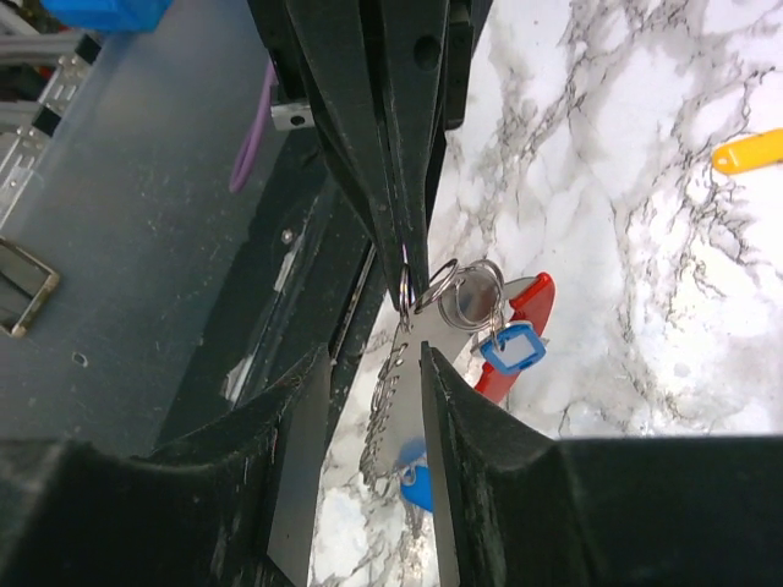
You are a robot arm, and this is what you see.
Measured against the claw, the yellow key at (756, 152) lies right.
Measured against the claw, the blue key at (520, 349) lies right.
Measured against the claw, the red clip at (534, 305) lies right.
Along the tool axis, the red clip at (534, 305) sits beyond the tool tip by 0.041 m.
